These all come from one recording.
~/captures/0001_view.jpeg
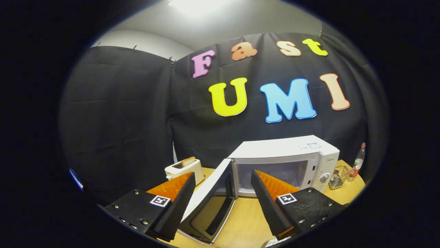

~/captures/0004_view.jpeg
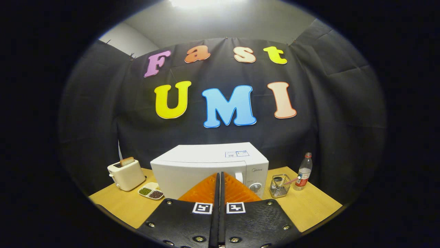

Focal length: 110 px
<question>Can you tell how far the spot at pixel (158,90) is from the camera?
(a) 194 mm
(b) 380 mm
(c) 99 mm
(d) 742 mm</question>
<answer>d</answer>
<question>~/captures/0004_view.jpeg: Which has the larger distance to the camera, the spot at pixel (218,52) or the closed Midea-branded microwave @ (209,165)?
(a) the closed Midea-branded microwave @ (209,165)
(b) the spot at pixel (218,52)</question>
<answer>b</answer>
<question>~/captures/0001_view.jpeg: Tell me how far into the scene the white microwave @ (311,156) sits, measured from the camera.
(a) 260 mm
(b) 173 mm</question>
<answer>a</answer>
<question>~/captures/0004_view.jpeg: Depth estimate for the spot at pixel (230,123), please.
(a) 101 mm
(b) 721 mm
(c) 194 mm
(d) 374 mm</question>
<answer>b</answer>
